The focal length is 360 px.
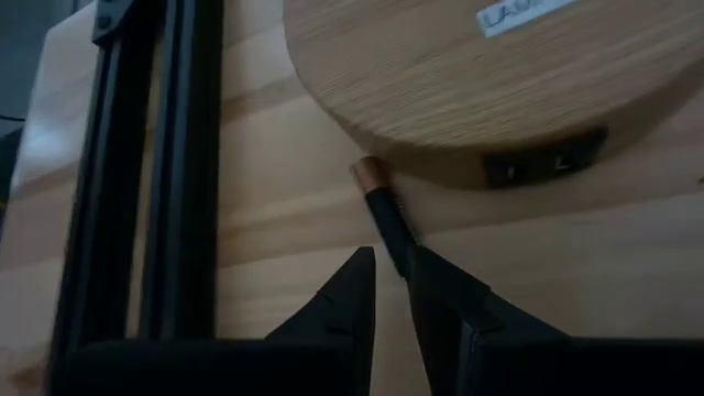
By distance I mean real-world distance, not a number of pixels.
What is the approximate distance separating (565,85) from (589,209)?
4.0cm

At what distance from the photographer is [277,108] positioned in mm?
161

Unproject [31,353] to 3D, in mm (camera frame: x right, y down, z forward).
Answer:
(-173, 82, 189)

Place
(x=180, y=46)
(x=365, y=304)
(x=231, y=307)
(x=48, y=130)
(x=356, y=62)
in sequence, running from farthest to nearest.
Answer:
1. (x=48, y=130)
2. (x=180, y=46)
3. (x=231, y=307)
4. (x=356, y=62)
5. (x=365, y=304)

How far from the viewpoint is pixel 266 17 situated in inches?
7.09

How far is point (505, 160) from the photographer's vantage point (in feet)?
0.298

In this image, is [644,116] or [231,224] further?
[231,224]

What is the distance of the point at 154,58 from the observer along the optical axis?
0.213 meters

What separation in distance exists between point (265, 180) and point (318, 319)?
10.0cm

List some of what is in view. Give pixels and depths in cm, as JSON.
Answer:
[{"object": "battery", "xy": [383, 209], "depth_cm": 12.2}]

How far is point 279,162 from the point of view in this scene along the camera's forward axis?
15.3 cm

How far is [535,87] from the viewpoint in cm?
8.4

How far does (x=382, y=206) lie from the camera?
0.122 meters

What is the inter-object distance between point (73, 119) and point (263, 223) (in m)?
0.186

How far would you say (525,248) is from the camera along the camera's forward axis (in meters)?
0.106

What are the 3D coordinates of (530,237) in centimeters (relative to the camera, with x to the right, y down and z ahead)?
(5.3, 1.1, 10.6)

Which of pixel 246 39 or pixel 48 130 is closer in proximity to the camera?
pixel 246 39

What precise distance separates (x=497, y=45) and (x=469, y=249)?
5.9 centimetres
